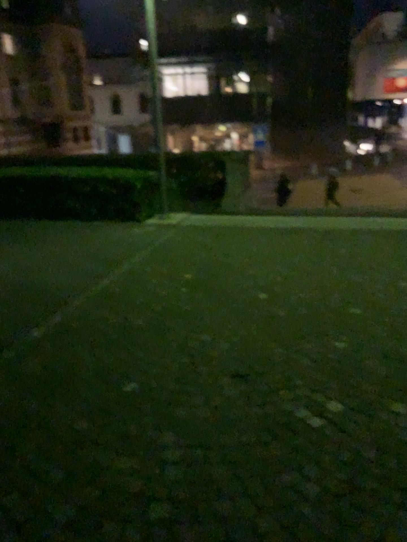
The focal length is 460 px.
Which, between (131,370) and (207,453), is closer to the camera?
(207,453)

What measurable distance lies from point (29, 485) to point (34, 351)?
1.24m

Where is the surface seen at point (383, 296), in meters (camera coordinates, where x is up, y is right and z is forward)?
(-0.26, 1.48, 3.77)

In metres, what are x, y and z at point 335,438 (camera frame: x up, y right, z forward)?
(-0.81, 0.62, 2.14)

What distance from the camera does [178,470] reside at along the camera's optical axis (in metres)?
1.95

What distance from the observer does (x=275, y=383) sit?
259cm

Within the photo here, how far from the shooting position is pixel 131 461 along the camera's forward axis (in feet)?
6.54

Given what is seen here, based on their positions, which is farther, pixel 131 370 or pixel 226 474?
pixel 131 370

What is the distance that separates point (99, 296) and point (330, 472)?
2539 millimetres

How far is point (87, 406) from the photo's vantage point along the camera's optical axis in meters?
2.43

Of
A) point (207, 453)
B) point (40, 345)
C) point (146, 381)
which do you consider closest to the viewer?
point (207, 453)

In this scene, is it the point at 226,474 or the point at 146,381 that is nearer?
the point at 226,474

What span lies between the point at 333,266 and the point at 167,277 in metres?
1.65

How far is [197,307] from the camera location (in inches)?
145

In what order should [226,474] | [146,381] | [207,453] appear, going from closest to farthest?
[226,474] < [207,453] < [146,381]

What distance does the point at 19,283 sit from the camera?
4.31 metres

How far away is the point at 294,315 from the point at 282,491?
1782 millimetres

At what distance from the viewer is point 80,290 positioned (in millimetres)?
4102

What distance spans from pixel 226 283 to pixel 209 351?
1278 millimetres

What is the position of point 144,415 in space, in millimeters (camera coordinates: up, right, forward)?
(-766, -298, 2346)

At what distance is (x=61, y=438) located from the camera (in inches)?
86.3

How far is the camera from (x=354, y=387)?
2527 mm

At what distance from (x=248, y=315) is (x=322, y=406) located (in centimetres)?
122
